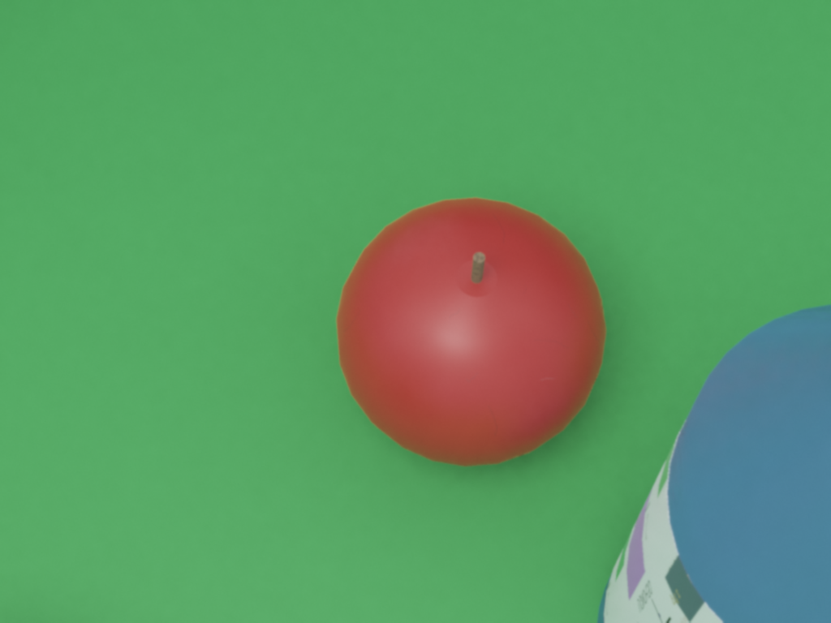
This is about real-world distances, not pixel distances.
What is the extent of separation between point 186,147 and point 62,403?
7.6 centimetres

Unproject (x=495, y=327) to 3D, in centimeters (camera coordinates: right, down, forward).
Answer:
(1.7, 0.3, 34.2)

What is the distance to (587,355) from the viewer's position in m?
0.354

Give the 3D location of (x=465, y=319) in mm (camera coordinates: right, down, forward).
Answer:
(11, 2, 342)

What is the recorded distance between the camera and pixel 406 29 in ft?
1.437

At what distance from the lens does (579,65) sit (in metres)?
0.434

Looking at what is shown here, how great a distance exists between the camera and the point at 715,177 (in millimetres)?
421

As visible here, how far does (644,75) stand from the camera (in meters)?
0.433

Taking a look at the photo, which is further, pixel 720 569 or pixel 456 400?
pixel 456 400

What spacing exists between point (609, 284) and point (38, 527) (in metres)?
0.152

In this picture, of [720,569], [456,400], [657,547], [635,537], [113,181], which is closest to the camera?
[720,569]

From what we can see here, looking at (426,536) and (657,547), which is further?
(426,536)

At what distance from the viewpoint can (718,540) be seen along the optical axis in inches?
9.97

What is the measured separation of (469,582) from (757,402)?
0.465 feet

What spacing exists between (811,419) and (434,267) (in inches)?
4.96

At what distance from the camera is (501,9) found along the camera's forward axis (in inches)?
17.37

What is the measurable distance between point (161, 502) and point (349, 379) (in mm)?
58

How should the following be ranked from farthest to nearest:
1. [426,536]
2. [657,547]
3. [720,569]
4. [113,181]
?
[113,181]
[426,536]
[657,547]
[720,569]

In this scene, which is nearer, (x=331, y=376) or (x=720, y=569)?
(x=720, y=569)

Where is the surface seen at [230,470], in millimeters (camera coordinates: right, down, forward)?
(-44, 38, 386)

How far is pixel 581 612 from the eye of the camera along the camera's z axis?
1.223ft

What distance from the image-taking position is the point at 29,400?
1.287 feet

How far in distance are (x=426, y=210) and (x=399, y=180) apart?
59mm
